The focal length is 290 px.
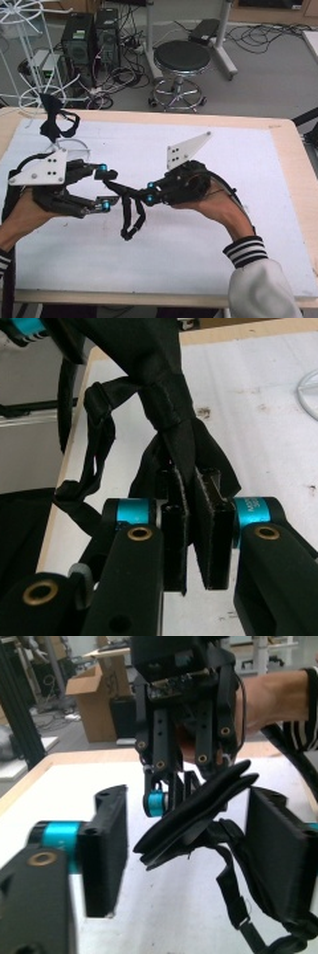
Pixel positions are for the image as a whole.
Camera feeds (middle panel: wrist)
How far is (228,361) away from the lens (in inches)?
17.20

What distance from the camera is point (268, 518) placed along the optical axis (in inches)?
3.03

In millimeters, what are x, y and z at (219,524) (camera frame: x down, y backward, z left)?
(13, -77, -16)

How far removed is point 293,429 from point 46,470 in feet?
3.417

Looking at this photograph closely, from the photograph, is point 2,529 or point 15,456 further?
point 15,456

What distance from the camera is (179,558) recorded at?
0.270ft

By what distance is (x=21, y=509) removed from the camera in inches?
18.70

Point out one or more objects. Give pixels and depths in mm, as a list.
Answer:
- folded fabric (166, 378): 86 mm

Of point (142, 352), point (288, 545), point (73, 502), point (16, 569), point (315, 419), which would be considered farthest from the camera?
point (16, 569)

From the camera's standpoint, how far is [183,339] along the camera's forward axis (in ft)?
1.634

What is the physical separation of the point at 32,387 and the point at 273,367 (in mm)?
1497

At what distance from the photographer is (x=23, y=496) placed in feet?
1.905

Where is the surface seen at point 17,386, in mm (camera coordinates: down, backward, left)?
(-513, -1608, 798)

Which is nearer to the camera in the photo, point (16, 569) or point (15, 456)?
point (16, 569)

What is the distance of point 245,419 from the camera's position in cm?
35.2

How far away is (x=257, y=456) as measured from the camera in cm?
31.3

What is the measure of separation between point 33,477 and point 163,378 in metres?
1.187

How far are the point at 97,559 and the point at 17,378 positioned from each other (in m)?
1.887
